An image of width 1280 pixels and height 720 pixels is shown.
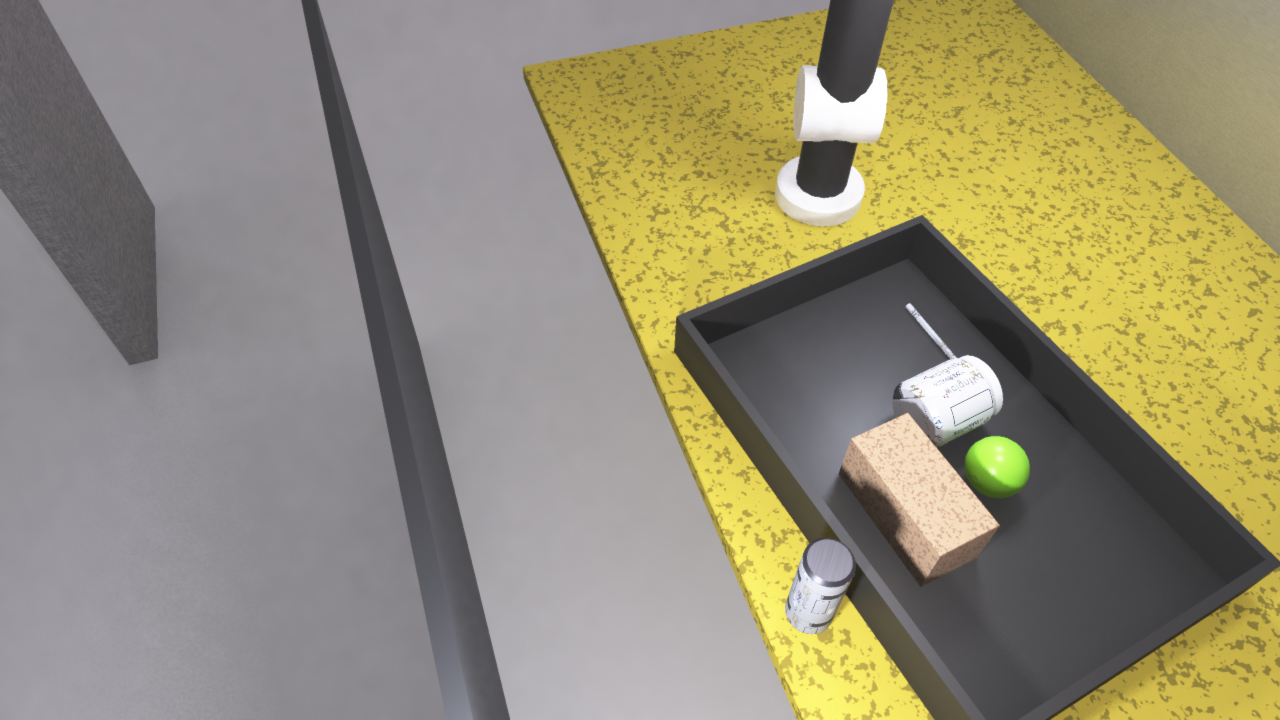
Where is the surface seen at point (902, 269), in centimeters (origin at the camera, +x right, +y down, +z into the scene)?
(38.1, -13.1, 131.6)

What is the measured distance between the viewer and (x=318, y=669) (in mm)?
1644

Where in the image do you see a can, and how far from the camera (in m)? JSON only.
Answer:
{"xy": [819, 585], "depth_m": 0.889}

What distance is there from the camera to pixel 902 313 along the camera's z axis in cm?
126.5

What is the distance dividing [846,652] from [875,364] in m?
0.40

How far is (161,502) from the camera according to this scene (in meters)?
1.84

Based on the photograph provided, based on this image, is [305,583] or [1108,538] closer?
[1108,538]

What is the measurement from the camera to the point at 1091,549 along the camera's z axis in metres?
1.05

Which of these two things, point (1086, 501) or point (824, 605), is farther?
point (1086, 501)

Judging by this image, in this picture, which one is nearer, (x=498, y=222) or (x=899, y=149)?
(x=899, y=149)

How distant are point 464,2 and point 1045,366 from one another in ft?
7.90

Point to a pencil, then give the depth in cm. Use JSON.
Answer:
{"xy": [930, 331], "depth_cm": 123.6}

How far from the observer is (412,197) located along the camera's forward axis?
2.40m

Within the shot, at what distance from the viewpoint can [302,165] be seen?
2.47 m

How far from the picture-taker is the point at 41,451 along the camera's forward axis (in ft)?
6.28

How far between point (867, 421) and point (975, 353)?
0.646 feet

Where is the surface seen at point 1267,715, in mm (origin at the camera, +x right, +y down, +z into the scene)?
(652, 369, 943)

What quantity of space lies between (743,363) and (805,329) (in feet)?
0.35

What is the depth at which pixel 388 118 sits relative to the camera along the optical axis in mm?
2593
